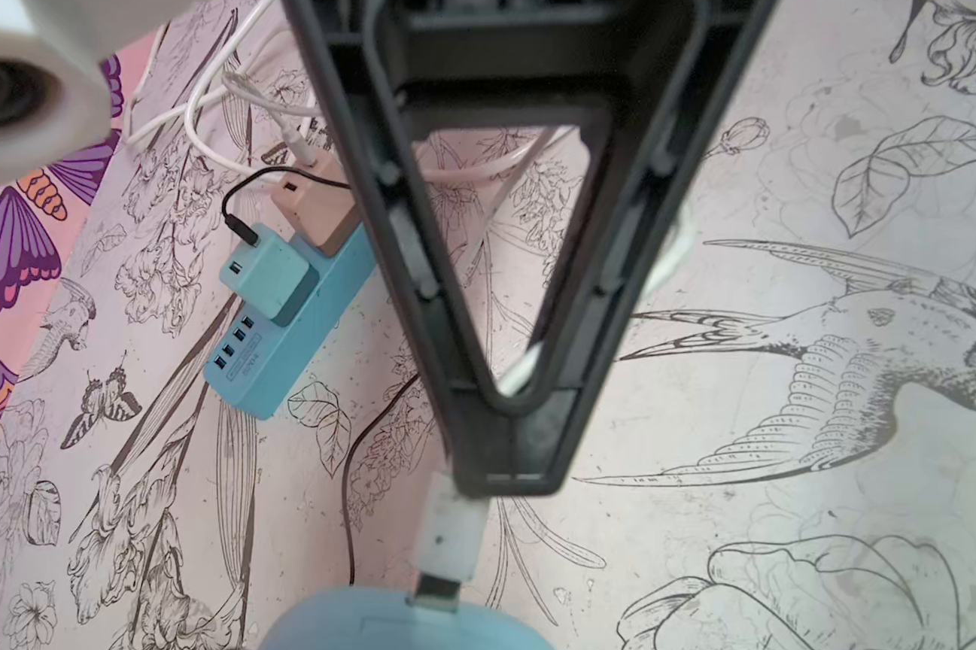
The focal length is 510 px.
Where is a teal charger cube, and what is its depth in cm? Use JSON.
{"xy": [262, 279], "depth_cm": 29.4}
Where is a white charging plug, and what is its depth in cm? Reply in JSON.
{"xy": [449, 533], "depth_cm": 8.1}
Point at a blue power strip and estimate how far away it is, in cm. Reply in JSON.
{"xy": [278, 321], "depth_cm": 31.6}
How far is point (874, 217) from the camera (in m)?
0.227
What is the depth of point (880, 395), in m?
0.206
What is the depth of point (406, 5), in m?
0.064
